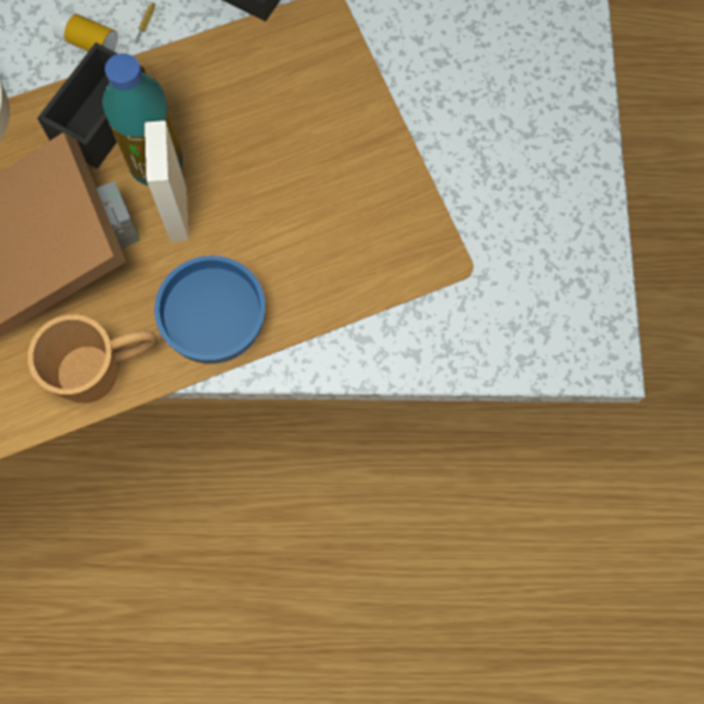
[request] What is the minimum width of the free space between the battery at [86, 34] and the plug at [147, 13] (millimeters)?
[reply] 18
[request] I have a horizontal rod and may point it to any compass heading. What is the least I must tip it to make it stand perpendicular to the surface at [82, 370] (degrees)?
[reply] 90
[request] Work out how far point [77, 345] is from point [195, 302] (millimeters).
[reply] 122
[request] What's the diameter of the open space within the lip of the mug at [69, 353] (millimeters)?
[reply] 67
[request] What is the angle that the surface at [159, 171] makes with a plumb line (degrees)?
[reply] 88
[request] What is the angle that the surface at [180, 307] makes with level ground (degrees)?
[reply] 0
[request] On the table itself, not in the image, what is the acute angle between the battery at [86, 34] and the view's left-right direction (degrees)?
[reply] 26
